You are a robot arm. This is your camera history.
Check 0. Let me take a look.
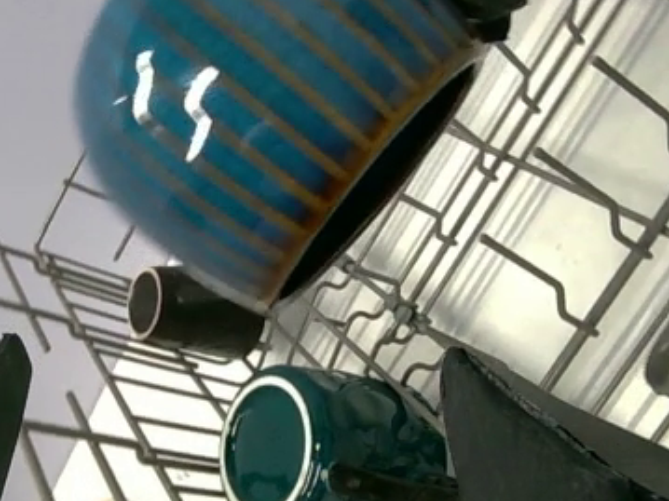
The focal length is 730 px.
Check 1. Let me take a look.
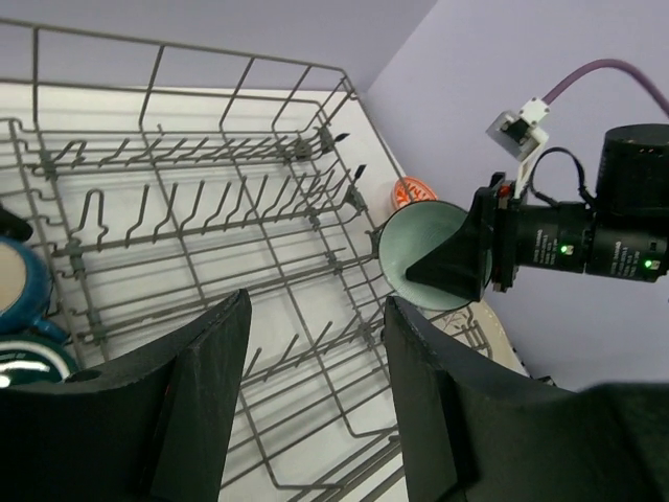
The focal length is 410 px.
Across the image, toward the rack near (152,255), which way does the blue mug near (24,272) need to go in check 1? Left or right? right
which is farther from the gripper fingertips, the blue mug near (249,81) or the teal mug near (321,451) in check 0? the teal mug
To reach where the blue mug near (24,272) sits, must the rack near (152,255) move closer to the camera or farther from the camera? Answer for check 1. closer
